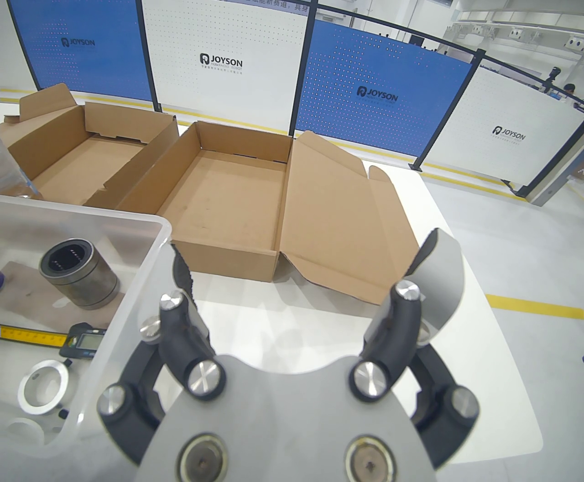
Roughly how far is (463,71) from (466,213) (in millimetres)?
1231

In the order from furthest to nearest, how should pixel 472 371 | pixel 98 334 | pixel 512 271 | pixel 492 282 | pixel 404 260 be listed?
1. pixel 512 271
2. pixel 492 282
3. pixel 404 260
4. pixel 472 371
5. pixel 98 334

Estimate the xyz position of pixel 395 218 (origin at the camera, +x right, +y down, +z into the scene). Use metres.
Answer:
(0.214, -0.026, 0.444)

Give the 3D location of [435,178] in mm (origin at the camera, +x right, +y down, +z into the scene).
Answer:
(1549, -569, 2287)

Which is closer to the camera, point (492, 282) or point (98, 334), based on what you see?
point (98, 334)

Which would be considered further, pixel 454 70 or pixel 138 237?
pixel 454 70

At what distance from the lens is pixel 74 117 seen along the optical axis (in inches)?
16.79

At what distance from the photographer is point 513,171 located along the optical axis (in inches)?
90.93

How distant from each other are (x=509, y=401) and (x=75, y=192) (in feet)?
2.35

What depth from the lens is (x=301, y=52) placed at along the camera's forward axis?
6.076ft

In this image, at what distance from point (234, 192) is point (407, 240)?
34.2 centimetres

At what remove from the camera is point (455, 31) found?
2.08 metres

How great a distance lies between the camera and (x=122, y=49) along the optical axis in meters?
1.92

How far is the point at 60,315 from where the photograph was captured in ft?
0.76

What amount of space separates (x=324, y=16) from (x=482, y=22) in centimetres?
176.4

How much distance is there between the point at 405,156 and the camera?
95.07 inches

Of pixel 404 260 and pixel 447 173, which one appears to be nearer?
pixel 404 260

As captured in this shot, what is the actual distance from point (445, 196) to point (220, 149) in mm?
2272

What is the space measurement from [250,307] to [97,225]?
20.0cm

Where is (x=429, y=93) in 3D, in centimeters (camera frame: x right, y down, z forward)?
(127.6, -126.9, 193.0)

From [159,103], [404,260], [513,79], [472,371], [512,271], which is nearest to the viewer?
[472,371]

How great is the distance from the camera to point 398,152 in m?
2.40

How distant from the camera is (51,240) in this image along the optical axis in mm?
256
